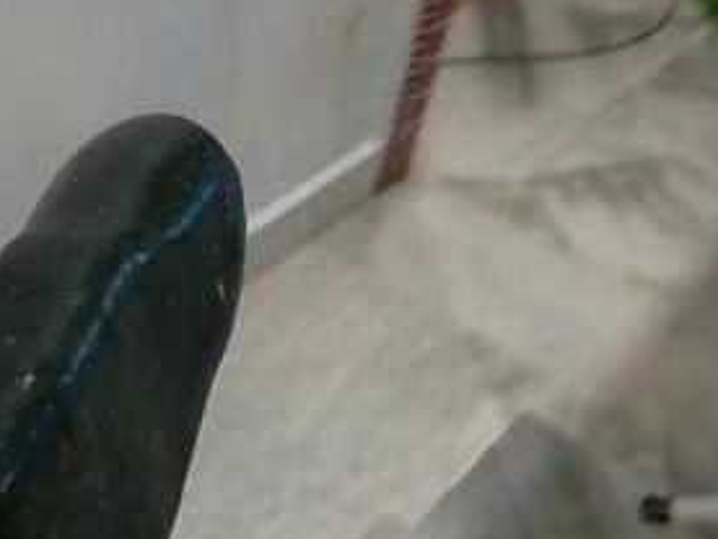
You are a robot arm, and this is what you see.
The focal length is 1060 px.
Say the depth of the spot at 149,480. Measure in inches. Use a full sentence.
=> The distance between the lens and the spot at 149,480 is 3.2 inches.
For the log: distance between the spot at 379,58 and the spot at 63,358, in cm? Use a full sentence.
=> The distance from the spot at 379,58 to the spot at 63,358 is 110.6 centimetres.
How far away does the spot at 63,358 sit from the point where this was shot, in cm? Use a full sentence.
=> The depth of the spot at 63,358 is 6.9 centimetres.
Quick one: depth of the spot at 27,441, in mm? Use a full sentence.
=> The distance from the camera to the spot at 27,441 is 65 millimetres.
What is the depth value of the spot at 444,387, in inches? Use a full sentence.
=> Looking through the camera, the spot at 444,387 is about 44.1 inches away.
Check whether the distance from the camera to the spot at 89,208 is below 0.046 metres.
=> No.
